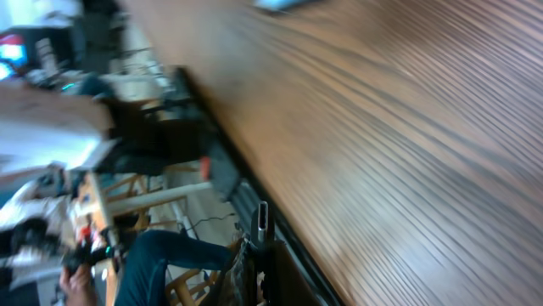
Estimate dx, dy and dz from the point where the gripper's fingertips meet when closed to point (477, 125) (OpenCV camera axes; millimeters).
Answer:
(137, -52, 84)

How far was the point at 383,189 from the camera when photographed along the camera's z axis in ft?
0.769

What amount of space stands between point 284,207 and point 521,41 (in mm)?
253

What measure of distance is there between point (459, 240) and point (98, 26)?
11.438 feet

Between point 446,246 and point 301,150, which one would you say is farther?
point 301,150

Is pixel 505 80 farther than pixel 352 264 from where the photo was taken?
No

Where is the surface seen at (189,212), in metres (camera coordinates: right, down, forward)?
(-0.759, 0.575, 2.629)

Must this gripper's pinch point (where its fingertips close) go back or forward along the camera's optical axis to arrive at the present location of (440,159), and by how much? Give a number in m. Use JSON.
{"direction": "forward", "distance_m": 0.103}

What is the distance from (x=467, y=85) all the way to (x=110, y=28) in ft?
11.412

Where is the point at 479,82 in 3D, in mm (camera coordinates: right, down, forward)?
(135, -45, 175)

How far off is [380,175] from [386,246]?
0.209 ft

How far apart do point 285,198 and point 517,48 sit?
241 mm

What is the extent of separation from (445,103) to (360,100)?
0.067 metres

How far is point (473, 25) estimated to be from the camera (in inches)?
6.81

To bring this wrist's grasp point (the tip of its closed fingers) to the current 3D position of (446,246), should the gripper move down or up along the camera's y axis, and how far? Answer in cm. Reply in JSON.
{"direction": "down", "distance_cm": 3.6}

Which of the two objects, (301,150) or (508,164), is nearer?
(508,164)

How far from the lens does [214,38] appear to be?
1.291 ft

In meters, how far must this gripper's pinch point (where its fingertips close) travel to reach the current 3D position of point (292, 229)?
0.241

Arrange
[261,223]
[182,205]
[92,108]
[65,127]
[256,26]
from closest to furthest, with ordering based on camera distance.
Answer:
[261,223] < [65,127] < [92,108] < [256,26] < [182,205]

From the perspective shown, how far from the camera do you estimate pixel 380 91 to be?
8.82 inches

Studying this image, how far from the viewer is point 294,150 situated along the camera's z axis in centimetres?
30.6

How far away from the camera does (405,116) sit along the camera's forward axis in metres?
0.213

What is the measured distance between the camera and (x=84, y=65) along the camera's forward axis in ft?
8.729

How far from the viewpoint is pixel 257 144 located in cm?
35.4

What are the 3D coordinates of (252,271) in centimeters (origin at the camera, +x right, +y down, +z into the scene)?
(-0.4, 3.0, 6.9)

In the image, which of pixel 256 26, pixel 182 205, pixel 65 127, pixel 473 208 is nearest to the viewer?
pixel 473 208

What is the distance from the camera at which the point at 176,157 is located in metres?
0.362
